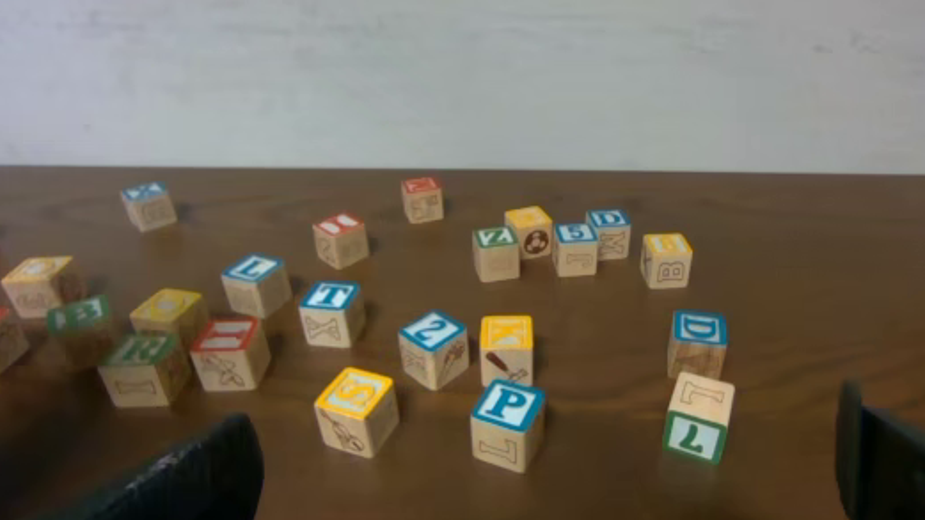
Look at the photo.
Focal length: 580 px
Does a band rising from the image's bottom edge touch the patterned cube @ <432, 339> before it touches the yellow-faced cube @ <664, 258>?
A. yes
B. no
A.

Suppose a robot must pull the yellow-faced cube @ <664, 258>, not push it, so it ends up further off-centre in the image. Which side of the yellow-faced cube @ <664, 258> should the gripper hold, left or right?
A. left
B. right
B.

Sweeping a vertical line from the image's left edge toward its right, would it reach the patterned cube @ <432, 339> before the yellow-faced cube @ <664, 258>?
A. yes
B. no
A.

